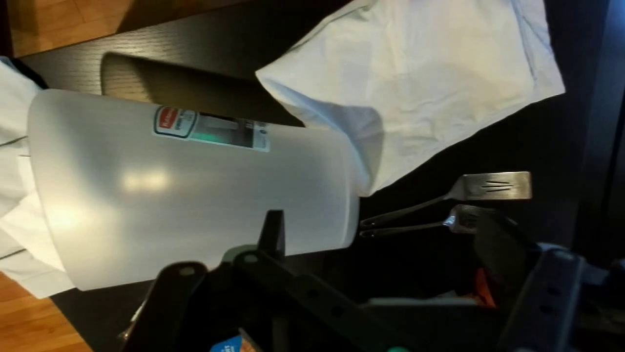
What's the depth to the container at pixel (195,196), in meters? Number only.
0.369
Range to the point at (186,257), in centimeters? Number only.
39.2
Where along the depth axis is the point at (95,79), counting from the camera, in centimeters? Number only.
46.1
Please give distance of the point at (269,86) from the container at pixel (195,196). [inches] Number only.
7.2
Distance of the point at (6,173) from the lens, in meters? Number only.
0.477
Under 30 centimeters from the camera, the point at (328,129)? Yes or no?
no
